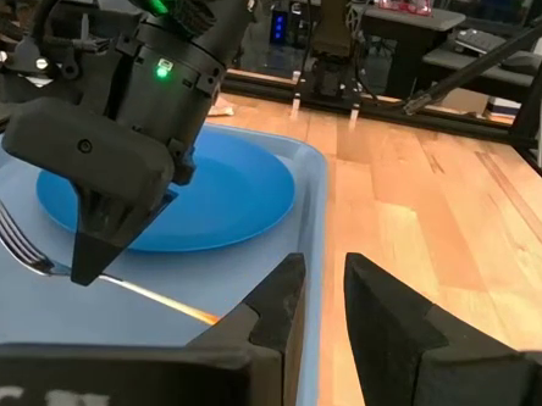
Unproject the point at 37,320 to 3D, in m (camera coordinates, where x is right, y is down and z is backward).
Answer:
(-0.154, 0.077, -0.265)

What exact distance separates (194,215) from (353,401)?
22.4 centimetres

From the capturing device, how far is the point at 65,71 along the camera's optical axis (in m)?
0.212

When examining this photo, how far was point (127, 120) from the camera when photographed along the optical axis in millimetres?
209

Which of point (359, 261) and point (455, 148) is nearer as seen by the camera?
point (359, 261)

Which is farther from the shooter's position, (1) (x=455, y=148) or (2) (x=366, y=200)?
(1) (x=455, y=148)

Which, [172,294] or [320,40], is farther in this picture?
[320,40]

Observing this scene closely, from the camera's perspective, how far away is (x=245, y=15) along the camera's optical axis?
0.743 feet

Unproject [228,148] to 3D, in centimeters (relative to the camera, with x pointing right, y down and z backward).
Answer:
(-5.2, -6.9, -49.8)

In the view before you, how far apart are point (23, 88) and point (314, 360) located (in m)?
0.224

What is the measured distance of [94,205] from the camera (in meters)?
0.221

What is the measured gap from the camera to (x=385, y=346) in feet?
0.234

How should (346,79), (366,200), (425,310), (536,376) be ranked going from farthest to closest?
(346,79) > (366,200) > (425,310) > (536,376)

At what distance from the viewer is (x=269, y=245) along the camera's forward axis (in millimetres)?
370

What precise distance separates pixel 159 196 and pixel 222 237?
0.602 feet

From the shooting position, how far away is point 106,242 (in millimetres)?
235

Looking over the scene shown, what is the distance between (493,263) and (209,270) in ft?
0.937

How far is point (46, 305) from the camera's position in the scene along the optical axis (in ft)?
0.908

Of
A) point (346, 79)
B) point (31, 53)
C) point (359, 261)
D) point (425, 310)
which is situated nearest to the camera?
point (425, 310)

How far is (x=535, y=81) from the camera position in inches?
26.81

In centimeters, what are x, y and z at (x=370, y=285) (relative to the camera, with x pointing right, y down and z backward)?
(2.1, 1.7, -8.2)

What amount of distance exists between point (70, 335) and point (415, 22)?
3.606 ft

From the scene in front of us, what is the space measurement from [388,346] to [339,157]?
51.2 cm
